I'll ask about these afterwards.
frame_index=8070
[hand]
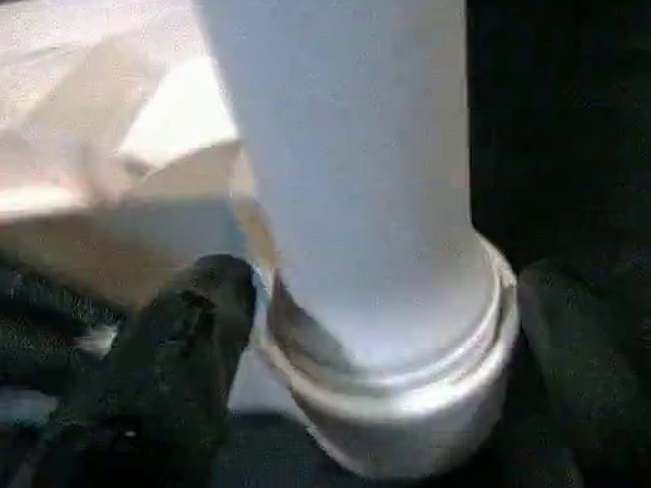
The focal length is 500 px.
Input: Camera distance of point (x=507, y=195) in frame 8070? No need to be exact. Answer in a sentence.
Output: Looking through the camera, point (x=507, y=195) in frame 8070 is about 260 mm away.
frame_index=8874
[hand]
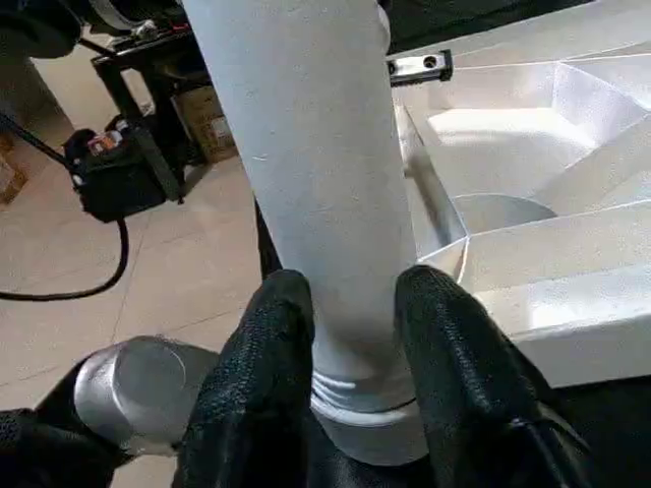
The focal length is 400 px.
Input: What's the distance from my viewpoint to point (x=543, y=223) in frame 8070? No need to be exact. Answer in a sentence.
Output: Relative to the camera, point (x=543, y=223) in frame 8070 sits at a depth of 240 mm.
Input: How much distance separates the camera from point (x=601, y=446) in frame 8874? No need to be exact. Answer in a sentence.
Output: The camera is separated from point (x=601, y=446) in frame 8874 by 172 mm.
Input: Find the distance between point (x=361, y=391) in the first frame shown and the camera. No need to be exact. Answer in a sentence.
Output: The estimated depth of point (x=361, y=391) in the first frame shown from the camera is 95 mm.
